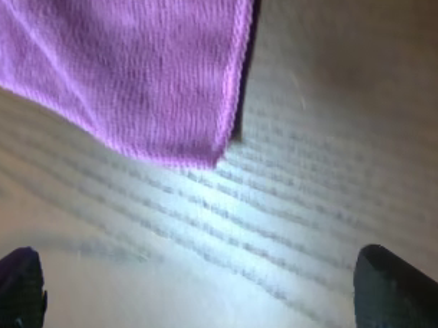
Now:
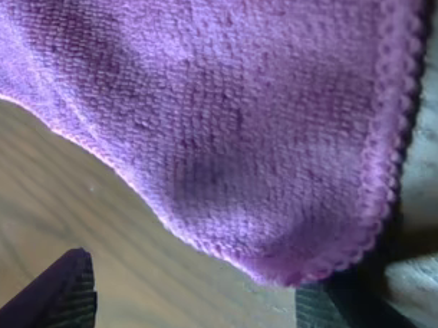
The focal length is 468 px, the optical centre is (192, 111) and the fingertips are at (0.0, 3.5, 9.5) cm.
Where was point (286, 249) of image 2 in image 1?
[181, 141]
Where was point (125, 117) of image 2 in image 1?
[93, 58]
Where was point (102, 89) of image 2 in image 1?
[77, 41]
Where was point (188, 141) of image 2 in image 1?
[131, 73]
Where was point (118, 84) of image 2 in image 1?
[88, 38]
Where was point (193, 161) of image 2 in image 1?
[131, 86]
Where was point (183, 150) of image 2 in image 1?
[127, 78]
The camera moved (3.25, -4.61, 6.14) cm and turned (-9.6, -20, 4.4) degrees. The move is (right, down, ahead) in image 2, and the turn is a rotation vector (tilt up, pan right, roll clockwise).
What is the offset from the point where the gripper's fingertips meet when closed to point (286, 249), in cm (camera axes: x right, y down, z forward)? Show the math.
Same point in image 1: (181, 141)
Lens distortion: small
With the camera's turn undone = (181, 141) rotated by (9.6, 20, -4.4) degrees = (350, 55)
Shift in y = 55 - 249 = -194 px
Pixels from centre = 55 - 111 = -56 px
Depth = (focal length * move down - pixels from centre * move ahead) / shift = (468 * (-4.61) - (-56) * 6.14) / (-194) = (-2157.48 - (-343.84)) / (-194) = -1813.64 / (-194) = 9.3 cm
Right of the camera = (x - centre x) * depth / focal length = (286 - 192) * 9.3 / 468 = 1.9 cm
Down from the camera = (y - centre y) * depth / focal length = (249 - 111) * 9.3 / 468 = 2.7 cm
Offset = (right, down, depth) - fingertips = (1.9, 2.7, 9.3) - (0.0, 3.5, 9.5) = (1.9, -0.8, -0.2) cm
Would the fingertips close on that exact spot? yes
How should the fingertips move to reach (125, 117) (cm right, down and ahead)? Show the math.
Same point in image 1: (93, 58)
Lens distortion: small
With the camera's turn undone = (93, 58) rotated by (9.6, 20, -4.4) degrees = (251, -21)
Shift in y = -21 - 117 = -138 px
Pixels from centre = -21 - 111 = -132 px
Depth = (focal length * move down - pixels from centre * move ahead) / shift = (468 * (-4.61) - (-132) * 6.14) / (-138) = (-2157.48 - (-810.48)) / (-138) = -1347 / (-138) = 9.8 cm
Right of the camera = (x - centre x) * depth / focal length = (125 - 192) * 9.8 / 468 = -1.4 cm
Down from the camera = (y - centre y) * depth / focal length = (117 - 111) * 9.8 / 468 = 0.1 cm
Offset = (right, down, depth) - fingertips = (-1.4, 0.1, 9.8) - (0.0, 3.5, 9.5) = (-1.4, -3.4, 0.3) cm
Would the fingertips close on that exact spot? no
